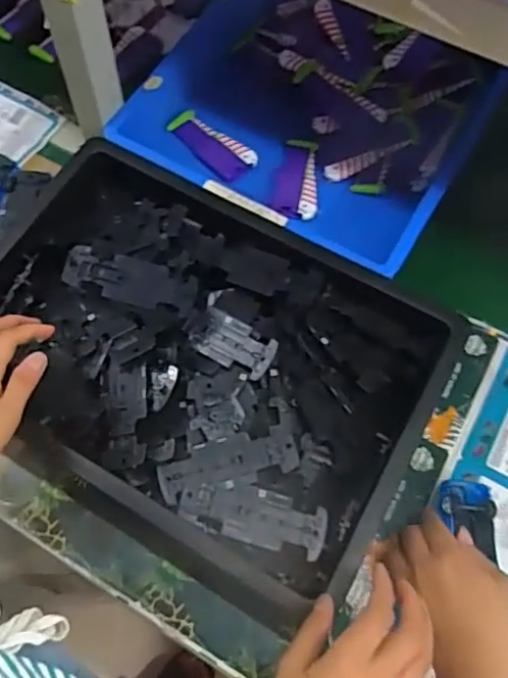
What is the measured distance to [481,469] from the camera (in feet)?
2.09

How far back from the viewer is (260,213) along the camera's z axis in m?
0.65

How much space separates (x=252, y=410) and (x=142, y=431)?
0.12 m

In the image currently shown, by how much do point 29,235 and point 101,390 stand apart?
182 mm

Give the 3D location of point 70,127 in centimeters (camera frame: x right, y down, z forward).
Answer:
(-24.1, -27.8, 79.8)

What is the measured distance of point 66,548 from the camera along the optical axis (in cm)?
58.8

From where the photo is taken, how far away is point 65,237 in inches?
24.43

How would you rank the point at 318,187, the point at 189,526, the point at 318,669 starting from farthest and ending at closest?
the point at 318,187, the point at 189,526, the point at 318,669

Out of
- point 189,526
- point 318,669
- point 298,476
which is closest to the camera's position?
point 318,669

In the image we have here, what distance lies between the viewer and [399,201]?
74.0cm

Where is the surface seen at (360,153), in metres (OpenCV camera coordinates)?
(0.132, -0.229, 0.765)

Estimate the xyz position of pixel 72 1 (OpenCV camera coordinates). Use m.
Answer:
(-0.163, -0.303, 0.544)

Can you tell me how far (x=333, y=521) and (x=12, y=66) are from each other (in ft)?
2.35

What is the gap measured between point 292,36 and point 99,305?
49.5 centimetres

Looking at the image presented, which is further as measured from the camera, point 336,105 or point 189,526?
point 336,105

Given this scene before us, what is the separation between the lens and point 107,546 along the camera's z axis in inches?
23.20

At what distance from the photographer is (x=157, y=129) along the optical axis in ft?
2.50

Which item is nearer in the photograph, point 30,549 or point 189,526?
point 189,526

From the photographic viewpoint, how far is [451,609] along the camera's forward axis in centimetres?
50.2

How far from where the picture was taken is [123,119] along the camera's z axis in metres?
0.70

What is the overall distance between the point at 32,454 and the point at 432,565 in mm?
393

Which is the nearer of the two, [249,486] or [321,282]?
[249,486]

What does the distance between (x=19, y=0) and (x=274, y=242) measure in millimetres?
543
